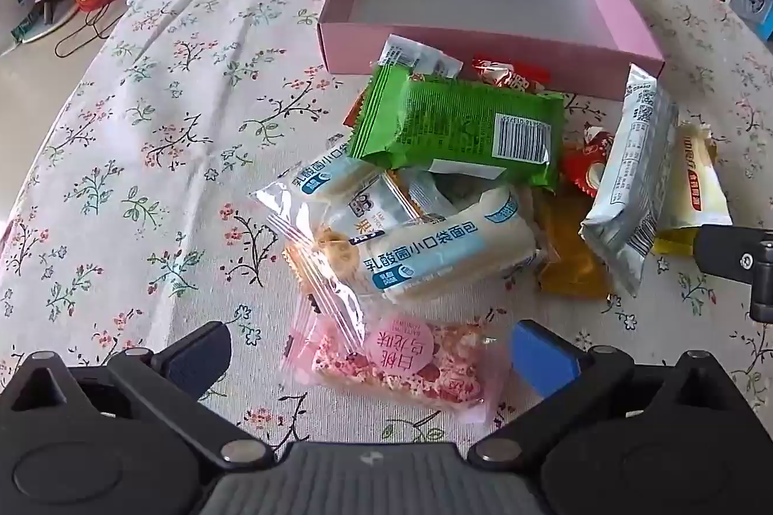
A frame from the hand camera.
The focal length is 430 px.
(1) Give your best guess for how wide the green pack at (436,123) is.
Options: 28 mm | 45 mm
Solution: 45 mm
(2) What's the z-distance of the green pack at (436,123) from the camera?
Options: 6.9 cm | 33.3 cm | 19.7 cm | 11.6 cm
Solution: 19.7 cm
